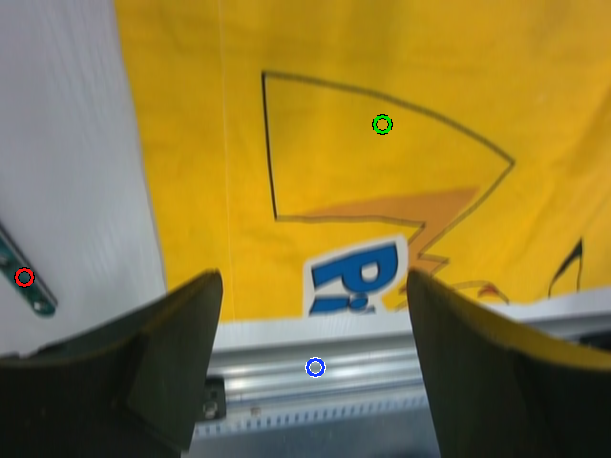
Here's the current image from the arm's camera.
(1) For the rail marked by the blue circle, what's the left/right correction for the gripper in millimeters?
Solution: right 4
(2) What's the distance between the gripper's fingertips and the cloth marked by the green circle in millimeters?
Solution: 98
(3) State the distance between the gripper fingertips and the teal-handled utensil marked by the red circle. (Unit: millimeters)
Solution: 187
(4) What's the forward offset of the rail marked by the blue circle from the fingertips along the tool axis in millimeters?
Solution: 50
